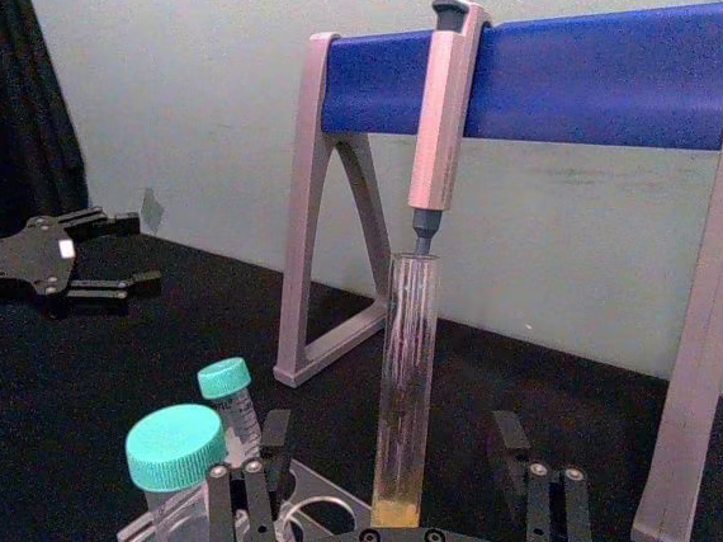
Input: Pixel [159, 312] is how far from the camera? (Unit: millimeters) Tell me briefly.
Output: Pixel [159, 312] lies at roughly 565 mm from the camera.
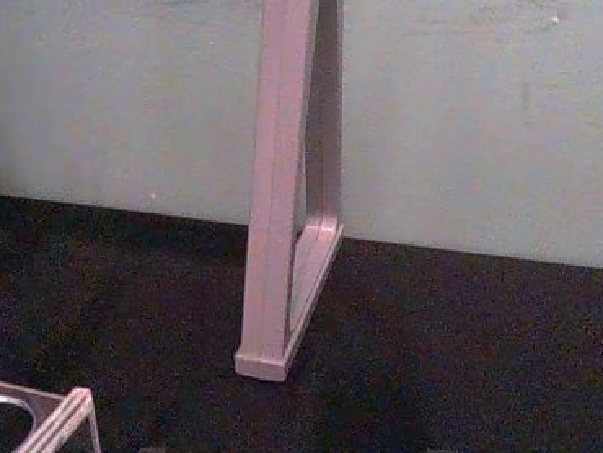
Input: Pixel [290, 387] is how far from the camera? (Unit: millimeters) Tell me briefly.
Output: Pixel [290, 387] lies at roughly 305 mm from the camera.
